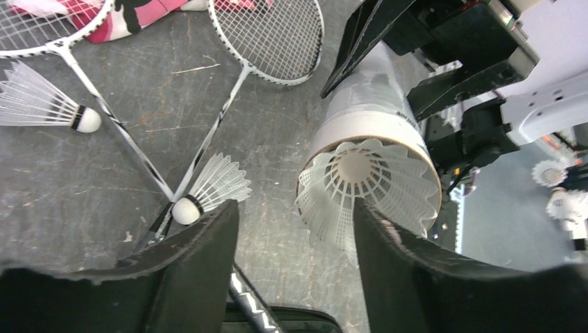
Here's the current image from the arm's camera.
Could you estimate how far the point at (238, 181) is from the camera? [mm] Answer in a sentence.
The camera sees the point at (238, 181) at a depth of 320 millimeters.

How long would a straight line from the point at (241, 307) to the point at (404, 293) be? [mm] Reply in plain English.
Straight-line distance, the point at (241, 307) to the point at (404, 293): 279 millimeters.

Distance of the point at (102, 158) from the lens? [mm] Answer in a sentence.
The camera is separated from the point at (102, 158) by 320 millimeters.

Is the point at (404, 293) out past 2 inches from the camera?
yes

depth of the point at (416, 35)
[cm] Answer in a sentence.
In this image, the depth of the point at (416, 35) is roughly 24.1 centimeters.

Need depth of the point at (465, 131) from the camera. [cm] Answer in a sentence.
The camera is separated from the point at (465, 131) by 48.2 centimeters.

